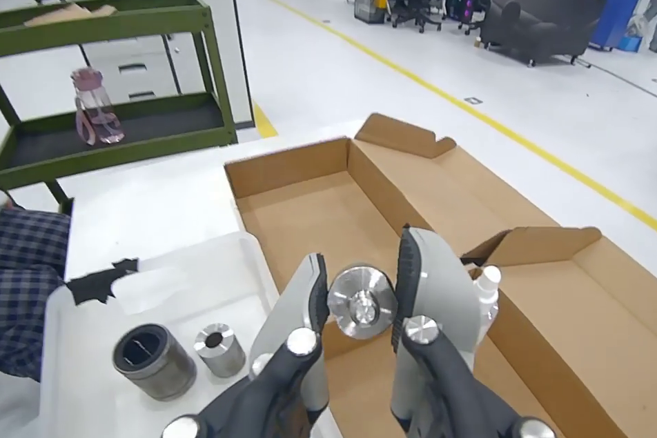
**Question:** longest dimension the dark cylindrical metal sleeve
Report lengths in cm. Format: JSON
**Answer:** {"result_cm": 8.4}

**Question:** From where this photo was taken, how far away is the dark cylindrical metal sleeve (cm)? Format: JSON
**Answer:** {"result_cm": 29.2}

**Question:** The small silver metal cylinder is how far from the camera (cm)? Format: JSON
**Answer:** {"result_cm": 32.3}

